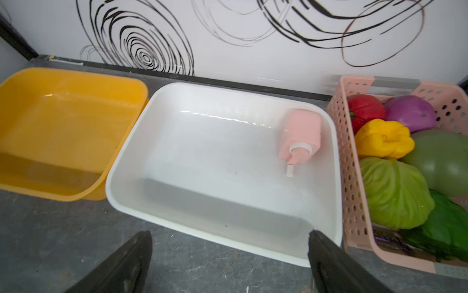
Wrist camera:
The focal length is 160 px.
The left/right displacement of the pink basket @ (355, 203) relative to the tool tip is 183 millimeters to the right.
The lateral offset of the white box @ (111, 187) from the gripper fingertips is 184 millimeters to the left.
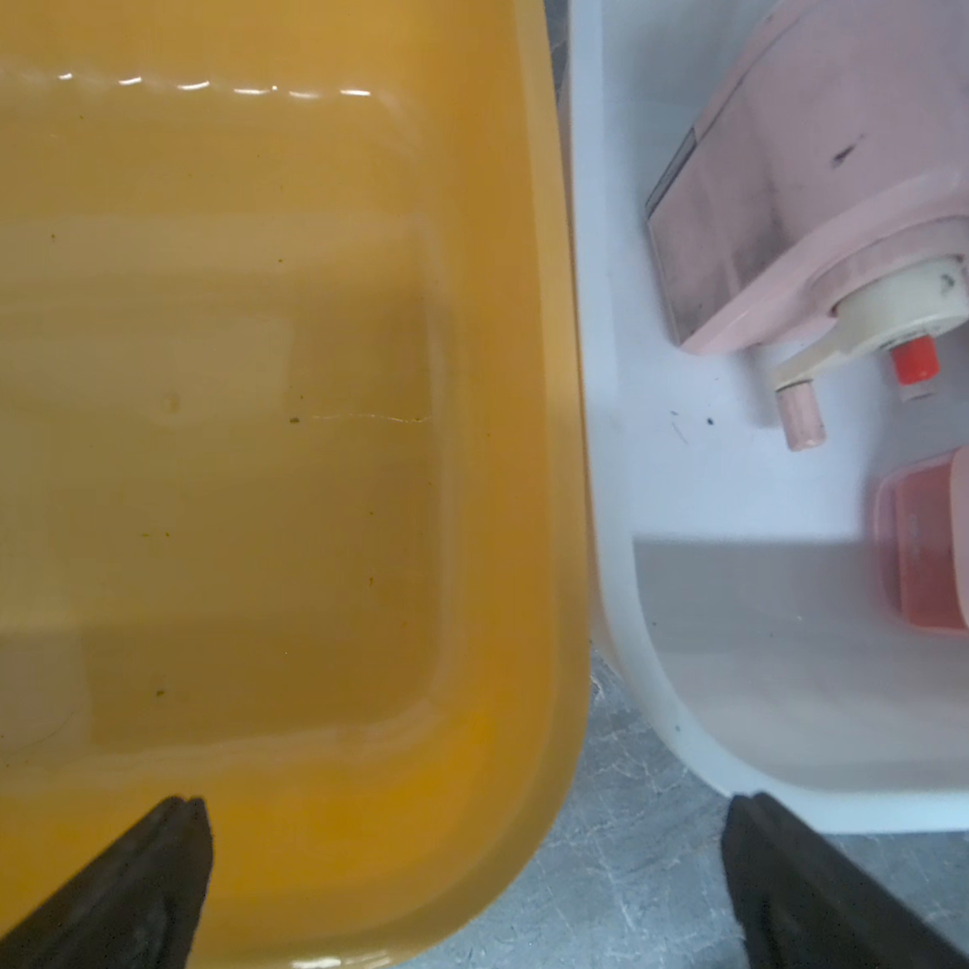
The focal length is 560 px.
The left/right displacement of the yellow tub @ (104, 389) relative to the tool tip is 114 millimeters to the left.
The lateral offset of the white storage box @ (664, 690) from the gripper fingertips is 41 millimeters to the right.
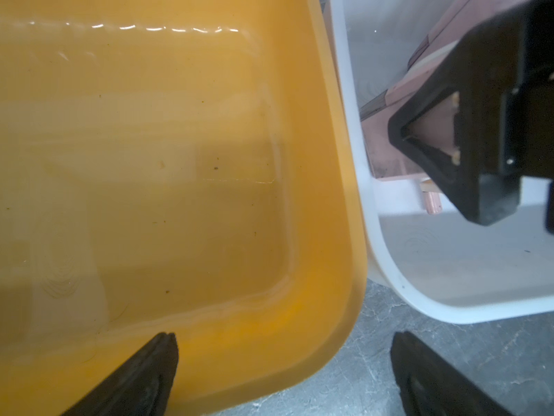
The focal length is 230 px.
The left/right displacement of the yellow box @ (133, 180) relative to the tool tip is 105 millimeters to the left.
